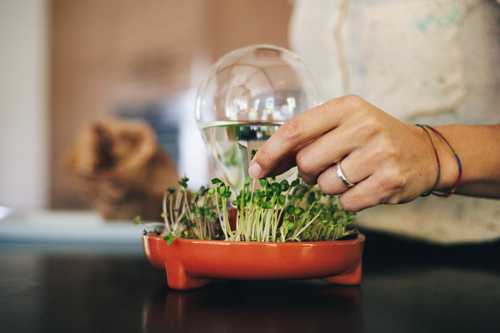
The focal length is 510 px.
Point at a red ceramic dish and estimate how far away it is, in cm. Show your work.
Location: (253, 260)
Endpoints: (146, 256), (360, 262)
Span in the image = √((360 - 146)² + (262 - 256)²) = 214 px
True span ≈ 14.7 cm
Depth = focal length · true span / span in the image = 510 · 14.7 / 214 = 35.0 cm
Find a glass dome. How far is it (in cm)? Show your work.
Location: (250, 104)
Endpoints: (211, 157), (290, 51)
Span in the image = √((290 - 211)² + (157 - 51)²) = 132 px
True span ≈ 10.1 cm
Depth = focal length · true span / span in the image = 510 · 10.1 / 132 = 39.0 cm
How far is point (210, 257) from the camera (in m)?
0.347
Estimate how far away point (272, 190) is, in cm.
36.8
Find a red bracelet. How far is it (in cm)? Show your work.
Location: (458, 162)
Endpoints: (436, 129), (452, 193)
Span in the image = √((452 - 436)² + (193 - 129)²) = 66 px
True span ≈ 5.6 cm
Depth = focal length · true span / span in the image = 510 · 5.6 / 66 = 43.3 cm
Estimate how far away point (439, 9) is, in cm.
54.8
